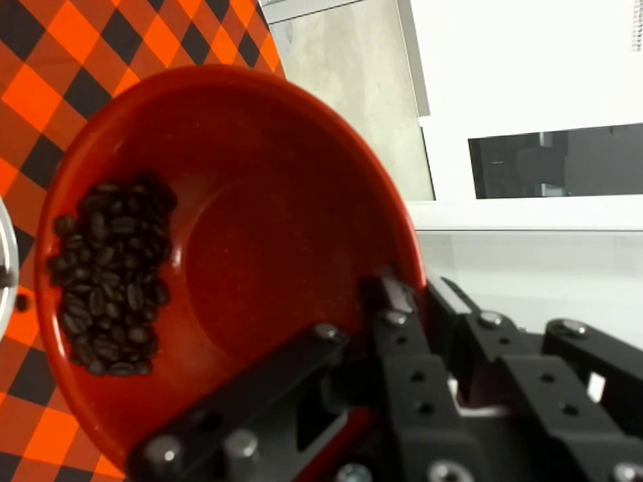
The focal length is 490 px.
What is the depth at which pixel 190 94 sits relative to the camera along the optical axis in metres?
0.17

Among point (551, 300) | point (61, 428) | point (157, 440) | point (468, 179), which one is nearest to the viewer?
point (157, 440)

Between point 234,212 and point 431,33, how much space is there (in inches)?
125.95

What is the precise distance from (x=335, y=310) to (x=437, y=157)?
3.50m

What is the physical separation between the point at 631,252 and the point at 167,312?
1751 mm

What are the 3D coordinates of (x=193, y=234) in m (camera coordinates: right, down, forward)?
(-0.058, -0.003, 0.223)

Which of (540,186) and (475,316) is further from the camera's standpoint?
(540,186)

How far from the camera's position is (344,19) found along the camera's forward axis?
8.397ft

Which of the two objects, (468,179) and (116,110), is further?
(468,179)

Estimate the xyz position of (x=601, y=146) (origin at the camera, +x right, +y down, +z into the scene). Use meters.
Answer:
(1.815, -0.615, 3.223)

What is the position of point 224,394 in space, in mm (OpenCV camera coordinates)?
(-19, 30, 97)

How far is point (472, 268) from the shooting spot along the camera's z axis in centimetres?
184.3

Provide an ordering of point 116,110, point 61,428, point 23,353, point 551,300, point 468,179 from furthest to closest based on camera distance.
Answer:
point 468,179 > point 551,300 > point 61,428 > point 23,353 > point 116,110

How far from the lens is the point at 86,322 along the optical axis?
0.19m

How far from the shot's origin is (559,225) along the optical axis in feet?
5.70

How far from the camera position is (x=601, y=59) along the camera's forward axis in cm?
278.7

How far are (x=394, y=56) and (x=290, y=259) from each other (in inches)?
125.90

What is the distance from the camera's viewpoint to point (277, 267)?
0.21 metres

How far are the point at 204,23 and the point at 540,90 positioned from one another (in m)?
2.93

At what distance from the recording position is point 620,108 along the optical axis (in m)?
2.92

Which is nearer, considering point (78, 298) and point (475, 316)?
point (475, 316)

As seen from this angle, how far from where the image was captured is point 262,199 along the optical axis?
0.687 ft

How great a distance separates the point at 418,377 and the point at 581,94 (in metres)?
3.35
